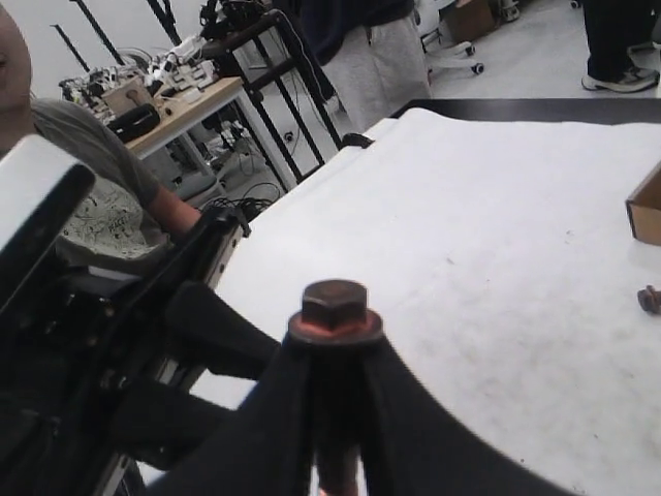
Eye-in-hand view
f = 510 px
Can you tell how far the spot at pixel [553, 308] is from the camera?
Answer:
approx. 16.1 inches
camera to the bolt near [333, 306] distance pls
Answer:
approx. 4.0 inches
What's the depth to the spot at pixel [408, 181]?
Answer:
approx. 26.6 inches
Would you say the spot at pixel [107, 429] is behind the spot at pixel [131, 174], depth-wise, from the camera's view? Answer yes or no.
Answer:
no
